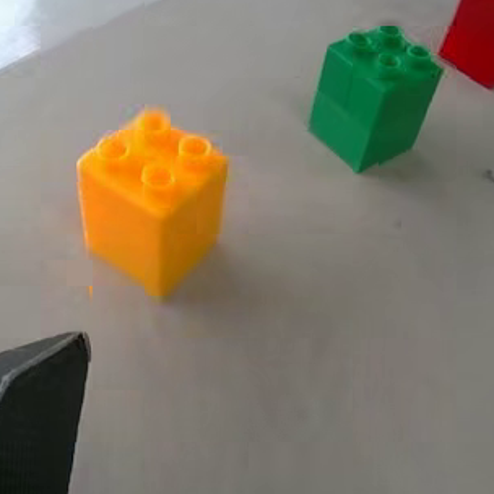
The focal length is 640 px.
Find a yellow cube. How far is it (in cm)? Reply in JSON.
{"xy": [151, 199], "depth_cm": 17.6}
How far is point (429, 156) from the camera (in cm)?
25.6
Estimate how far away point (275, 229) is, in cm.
22.3
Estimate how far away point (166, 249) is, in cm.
18.6
